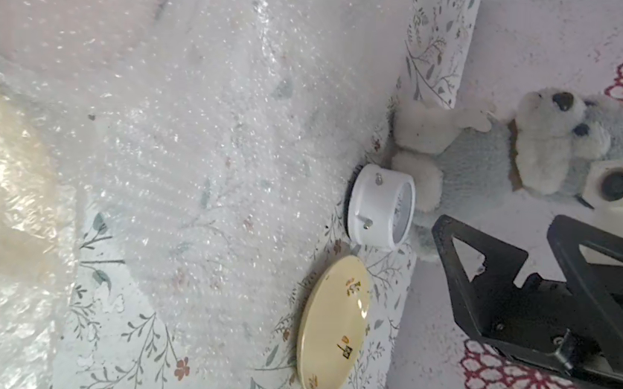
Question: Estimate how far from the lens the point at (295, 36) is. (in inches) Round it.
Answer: 17 in.

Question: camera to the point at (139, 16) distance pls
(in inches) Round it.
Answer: 11 in.

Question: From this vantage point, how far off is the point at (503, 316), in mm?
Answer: 404 mm.

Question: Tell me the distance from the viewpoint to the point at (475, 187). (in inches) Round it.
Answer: 24 in.

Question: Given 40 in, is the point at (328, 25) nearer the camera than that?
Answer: Yep.

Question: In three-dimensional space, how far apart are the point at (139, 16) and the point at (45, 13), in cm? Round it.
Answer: 7 cm.

